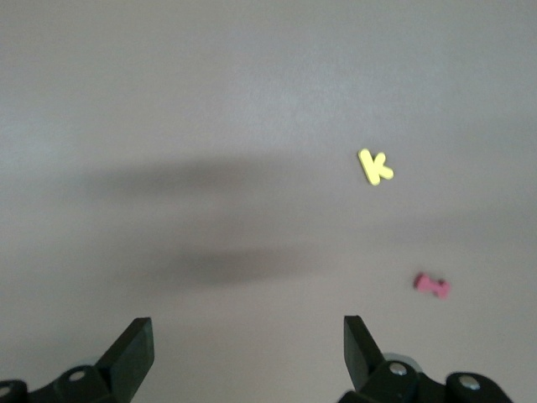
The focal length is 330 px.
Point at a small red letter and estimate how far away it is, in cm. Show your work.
Location: (432, 285)
Edge pixels: (414, 279), (448, 291)
Size in the image = sqrt((448 - 414)^2 + (291 - 279)^2) = 36 px
True size ≈ 3.5 cm
Depth = focal length * true size / size in the image = 330 * 3.5 / 36 = 32.1 cm
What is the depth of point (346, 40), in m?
0.280
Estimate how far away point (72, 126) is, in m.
0.286
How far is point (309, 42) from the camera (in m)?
0.279
